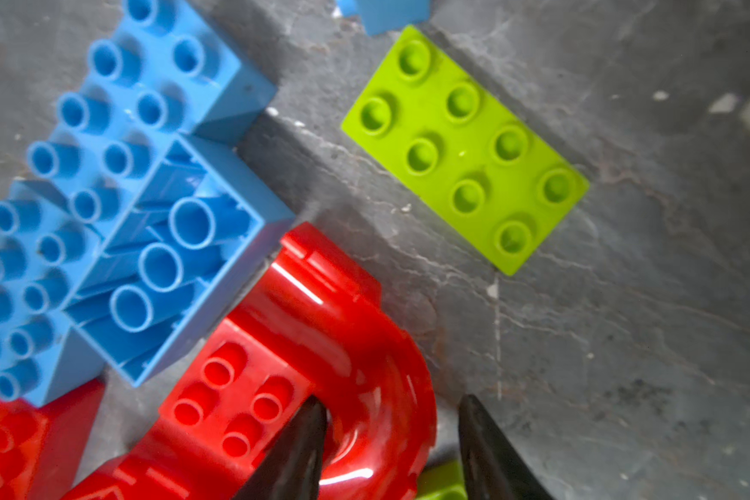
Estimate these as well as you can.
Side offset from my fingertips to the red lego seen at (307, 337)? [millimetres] left 24 mm
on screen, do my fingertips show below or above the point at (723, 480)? above
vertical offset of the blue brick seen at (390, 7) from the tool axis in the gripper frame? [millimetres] up 105 mm
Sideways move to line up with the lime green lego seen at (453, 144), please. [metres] right 0.017 m
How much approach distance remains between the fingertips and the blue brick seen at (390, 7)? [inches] about 1.3 in
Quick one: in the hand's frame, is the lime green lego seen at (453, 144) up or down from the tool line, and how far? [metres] up 0.074 m
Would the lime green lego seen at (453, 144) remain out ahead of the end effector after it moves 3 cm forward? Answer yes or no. no
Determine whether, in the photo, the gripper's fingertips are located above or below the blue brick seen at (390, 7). below
